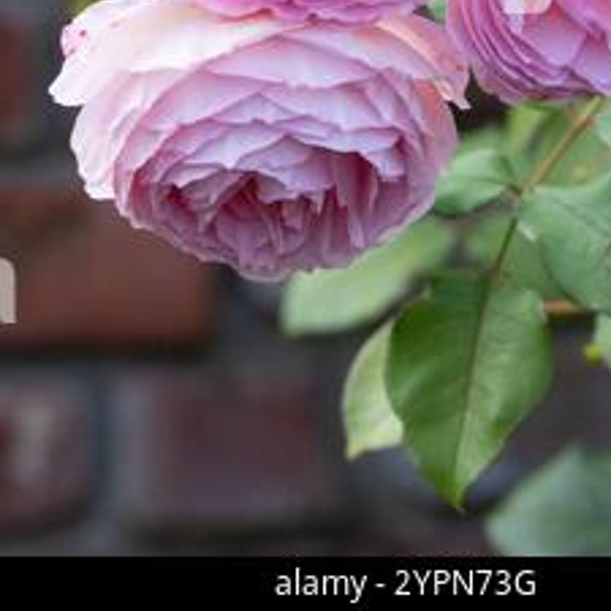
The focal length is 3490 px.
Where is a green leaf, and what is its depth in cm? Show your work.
Location: (465, 373)
Edges: (438, 490), (490, 281)
Span in pixels = √((490 − 438)² + (490 − 281)²) = 215 px
True span ≈ 5.5 cm
Distance from the camera = focal length × true span / span in pixels = 3490 × 5.5 / 215 = 89.3 cm
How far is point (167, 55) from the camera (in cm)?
75.2
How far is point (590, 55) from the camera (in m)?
0.770
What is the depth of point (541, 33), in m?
0.768
